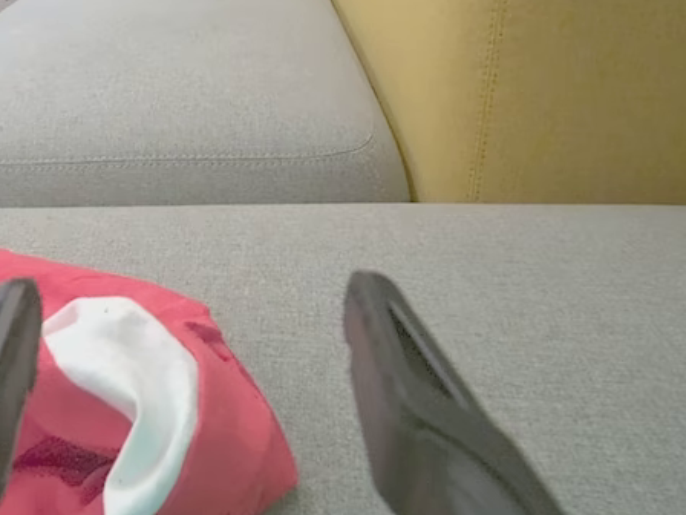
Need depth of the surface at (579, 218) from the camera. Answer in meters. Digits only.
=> 0.493
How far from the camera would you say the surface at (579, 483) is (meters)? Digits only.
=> 0.284
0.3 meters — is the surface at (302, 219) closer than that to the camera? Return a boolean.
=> False
